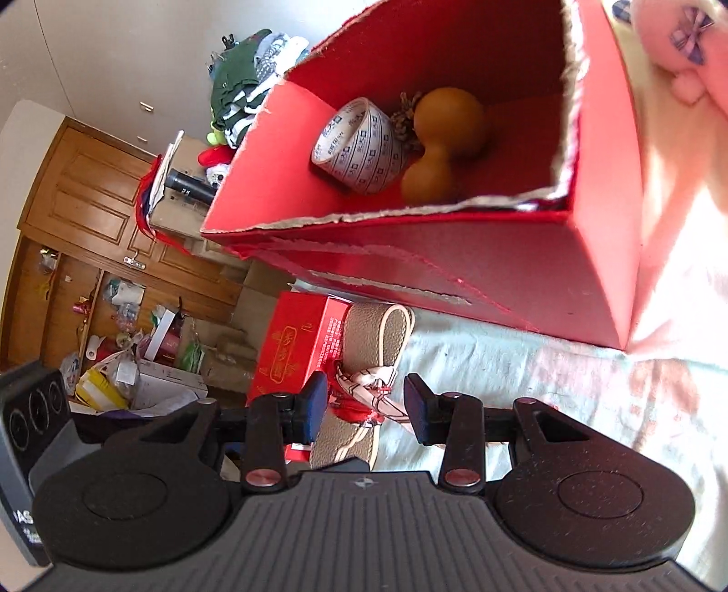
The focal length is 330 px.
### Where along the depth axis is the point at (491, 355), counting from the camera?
Around 0.180 metres.

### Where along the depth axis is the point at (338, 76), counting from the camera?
Around 0.270 metres.

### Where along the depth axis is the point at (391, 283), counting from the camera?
Around 0.159 metres.

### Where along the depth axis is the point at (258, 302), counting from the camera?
Around 2.254 metres.

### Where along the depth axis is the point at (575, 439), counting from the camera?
Around 0.065 metres.

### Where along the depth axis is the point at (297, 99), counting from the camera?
Around 0.300 metres.

